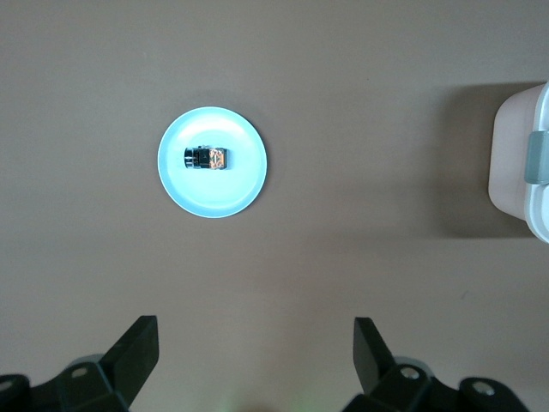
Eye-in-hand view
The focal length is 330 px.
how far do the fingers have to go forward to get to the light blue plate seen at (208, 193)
around 42.2 cm
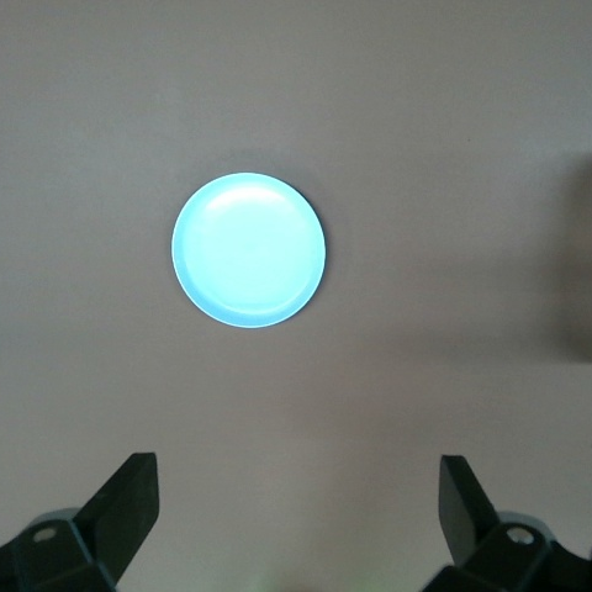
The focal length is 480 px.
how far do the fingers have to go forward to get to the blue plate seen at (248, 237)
around 42.5 cm
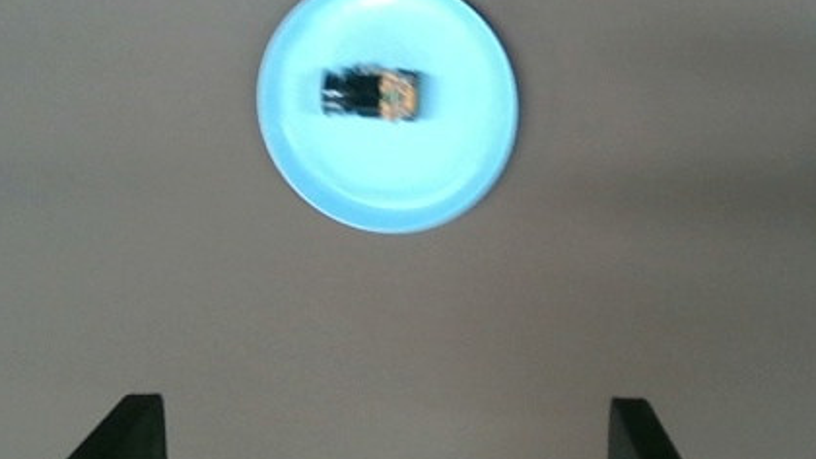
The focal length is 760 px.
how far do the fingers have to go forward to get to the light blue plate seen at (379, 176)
around 40.0 cm
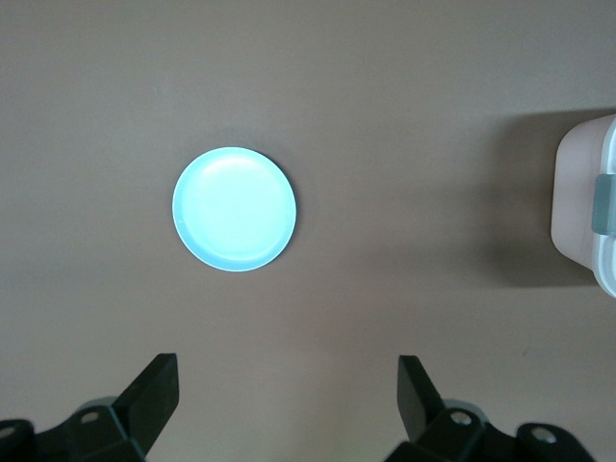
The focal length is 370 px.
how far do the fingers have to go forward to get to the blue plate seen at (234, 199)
around 40.2 cm
